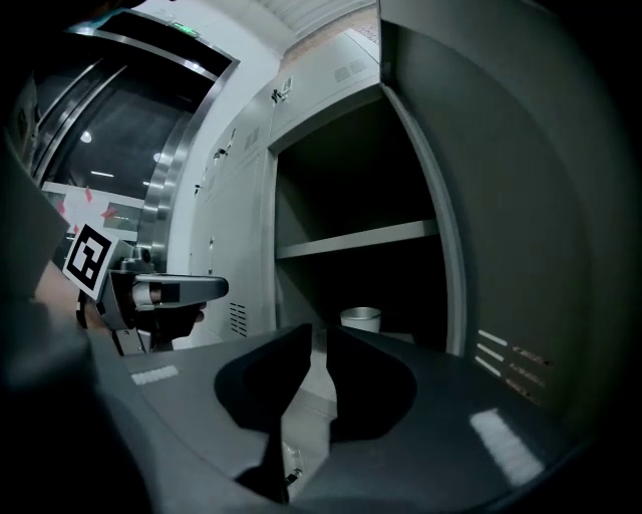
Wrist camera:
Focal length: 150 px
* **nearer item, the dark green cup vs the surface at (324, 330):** not found
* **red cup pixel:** not in view
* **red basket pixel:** not visible
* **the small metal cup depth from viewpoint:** 9 inches
